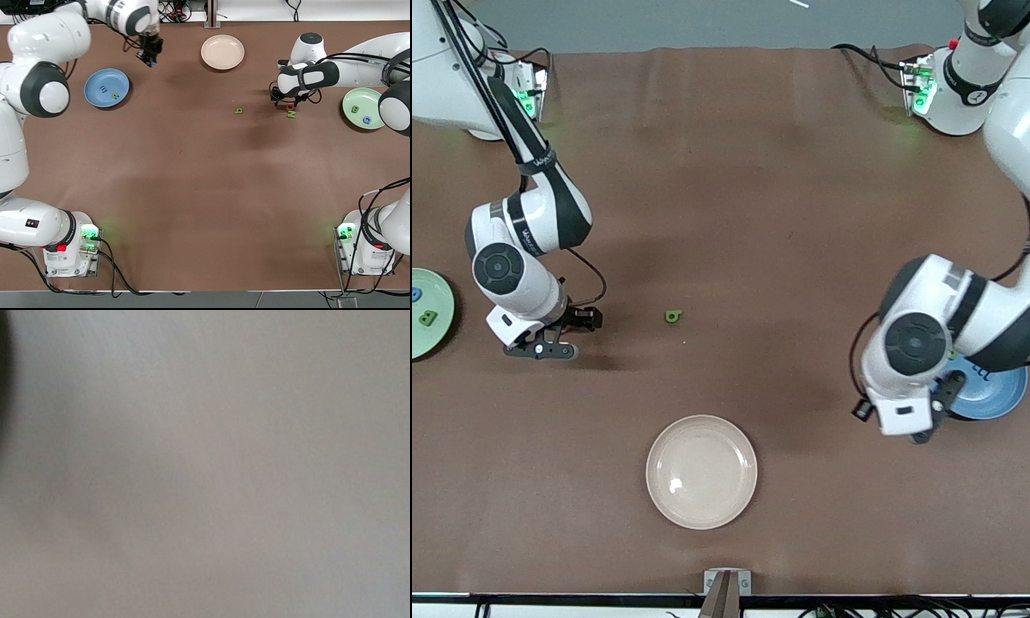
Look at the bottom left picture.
Input: Guess how far point <375, 530> is from the lens. A rough figure will do.
Output: About 25 cm.
Input: Give the depth of point <80, 378> relative to the camera. A rough figure will do.
Output: About 25 cm.
Input: Need depth of point <175, 423> from the camera. A rough figure will do.
Output: About 25 cm.
Input: Measure point <175, 423> to point <80, 378>, straight line. A rough figure will do.
Output: About 5 cm.
Input: Measure how far point <407, 558> and point <135, 552> are from each other. A rough figure will do.
Output: About 12 cm.
Input: Tell me how far it is between point <242, 590> and point <375, 530>. A rough figure will do.
Output: About 7 cm.
Input: depth of point <135, 552>
A rough figure will do.
Output: About 25 cm.
Input: Report the depth value at point <334, 591>. A rough figure will do.
Output: About 25 cm.
